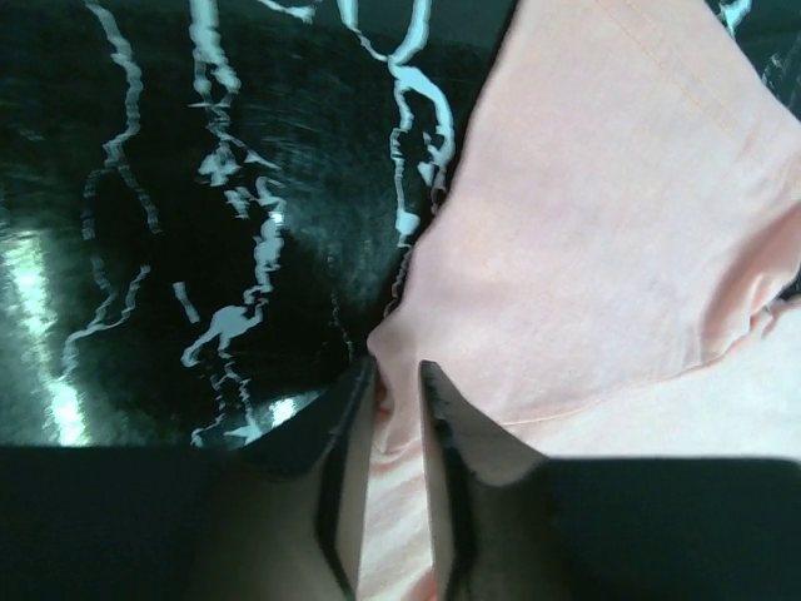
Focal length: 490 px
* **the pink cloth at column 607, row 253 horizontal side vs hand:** right
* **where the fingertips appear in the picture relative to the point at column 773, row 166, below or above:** below
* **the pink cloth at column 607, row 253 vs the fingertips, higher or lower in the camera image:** higher
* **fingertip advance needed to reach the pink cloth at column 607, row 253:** 5 cm
